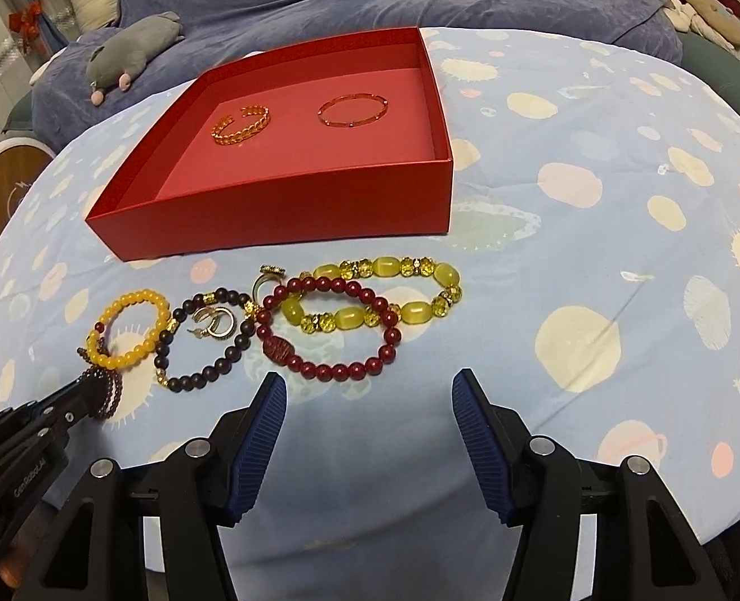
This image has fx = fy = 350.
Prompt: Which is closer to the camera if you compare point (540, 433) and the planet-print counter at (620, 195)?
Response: Point (540, 433).

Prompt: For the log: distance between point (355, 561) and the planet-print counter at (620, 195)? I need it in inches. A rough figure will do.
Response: About 10 inches.

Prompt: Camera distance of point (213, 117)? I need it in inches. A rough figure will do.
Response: About 13 inches.

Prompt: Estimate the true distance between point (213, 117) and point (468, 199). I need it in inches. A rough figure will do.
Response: About 12 inches.

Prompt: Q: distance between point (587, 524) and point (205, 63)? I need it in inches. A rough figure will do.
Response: About 44 inches.

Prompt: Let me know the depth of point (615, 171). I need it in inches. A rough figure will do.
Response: About 8 inches.

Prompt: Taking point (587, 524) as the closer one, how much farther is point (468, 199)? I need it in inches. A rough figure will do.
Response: About 4 inches.

